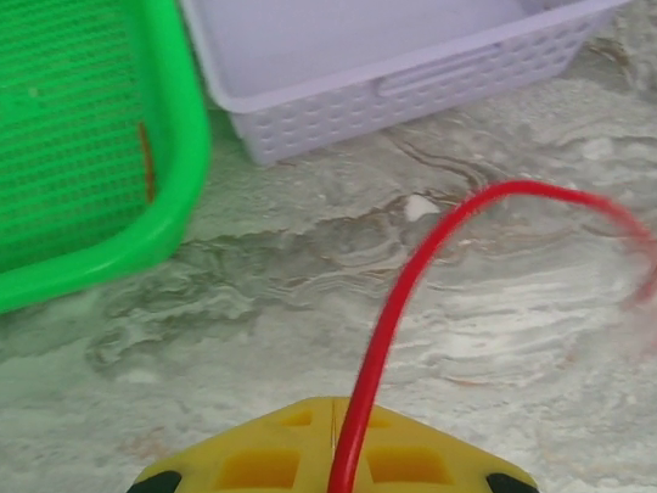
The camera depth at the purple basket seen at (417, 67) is 25.8 centimetres.
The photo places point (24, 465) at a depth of 26.4 centimetres.
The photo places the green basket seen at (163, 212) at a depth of 21.0 centimetres.
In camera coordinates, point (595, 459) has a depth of 26.0 centimetres.
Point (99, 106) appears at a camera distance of 34.0 centimetres.
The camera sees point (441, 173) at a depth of 32.3 centimetres.
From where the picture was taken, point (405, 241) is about 30.6 centimetres away.
